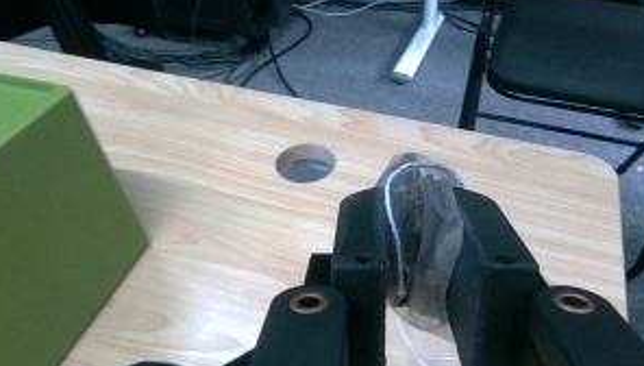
Give the 3D distance separating point (288,162) and point (42,171). Measure in cm. approx. 20.3 cm
How far back from the lens is point (471,101)? Measure in cm. approx. 92.2 cm
Who's closer to the camera, point (344,68) or point (192,175)? point (192,175)
Tell me the distance from the viewpoint to point (288,162). Measure in cm. approx. 42.1 cm
Tell me the distance between the camera and point (42,171). Measure in cm. approx. 25.2 cm
